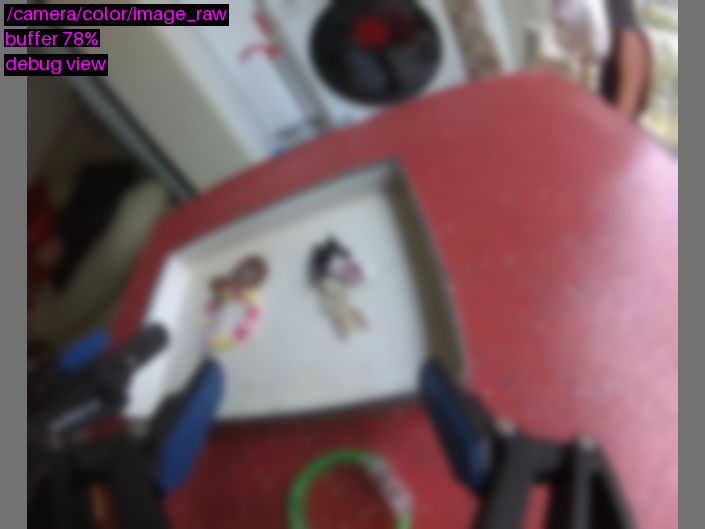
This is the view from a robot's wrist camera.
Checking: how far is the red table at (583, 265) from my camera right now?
7.2 inches
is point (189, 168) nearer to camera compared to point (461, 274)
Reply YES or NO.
NO
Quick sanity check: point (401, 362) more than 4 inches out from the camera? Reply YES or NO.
YES
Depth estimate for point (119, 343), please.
13.5 inches
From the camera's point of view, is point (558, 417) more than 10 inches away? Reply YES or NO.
NO
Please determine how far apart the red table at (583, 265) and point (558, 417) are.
4.3 inches
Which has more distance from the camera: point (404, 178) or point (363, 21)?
point (363, 21)
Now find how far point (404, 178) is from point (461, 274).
3.9 inches
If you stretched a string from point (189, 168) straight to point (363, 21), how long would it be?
32.4 inches
